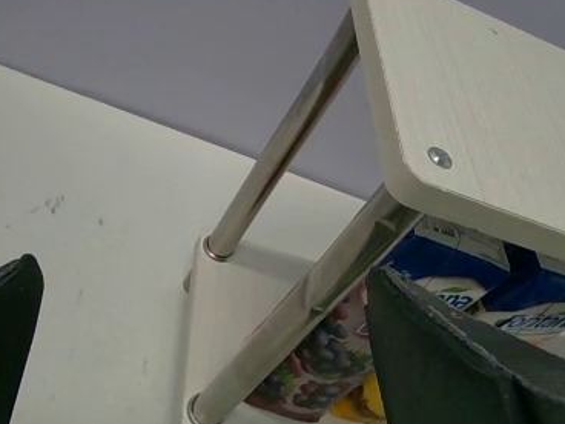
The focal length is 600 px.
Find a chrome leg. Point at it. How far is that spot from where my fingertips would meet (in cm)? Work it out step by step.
Where the fingertips would meet: pixel (200, 276), depth: about 14.9 cm
Chrome leg: pixel (383, 223), depth: about 28.2 cm
Ahead = object depth - fingertip depth = 28.2 - 14.9 = 13.3 cm
Right of the fingertips: about 8.0 cm
Down from the fingertips: about -0.9 cm
Distance = sqrt(ahead^2 + right^2 + down^2) = sqrt(13.3^2 + 8.0^2 + (-0.9)^2) = 15.5 cm
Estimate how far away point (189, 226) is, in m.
0.655
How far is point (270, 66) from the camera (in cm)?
68.0
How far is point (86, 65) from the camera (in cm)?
69.7
